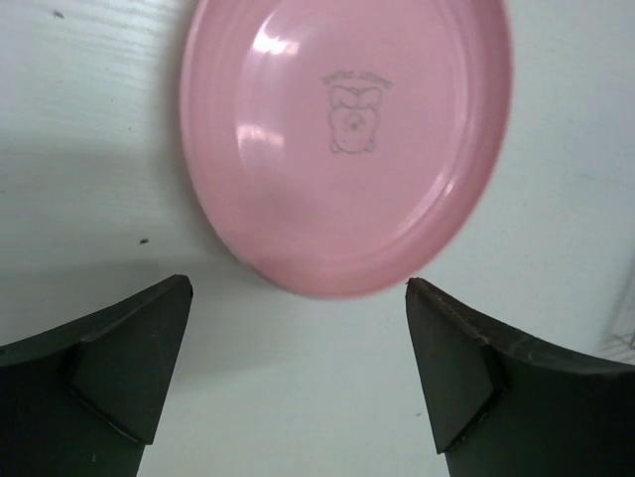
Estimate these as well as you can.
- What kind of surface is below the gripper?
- A whitish flat surface with small dark marks
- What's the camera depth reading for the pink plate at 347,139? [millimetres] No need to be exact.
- The pink plate at 347,139 sits about 225 millimeters away.
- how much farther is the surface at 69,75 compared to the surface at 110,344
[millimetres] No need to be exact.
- It's 61 millimeters deeper.
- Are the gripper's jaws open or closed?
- The jaws are open, with a wide gap between them.
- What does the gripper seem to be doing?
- It seems to be reaching for a pink plate to pick it up.
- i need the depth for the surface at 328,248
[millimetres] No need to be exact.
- 244 millimeters.
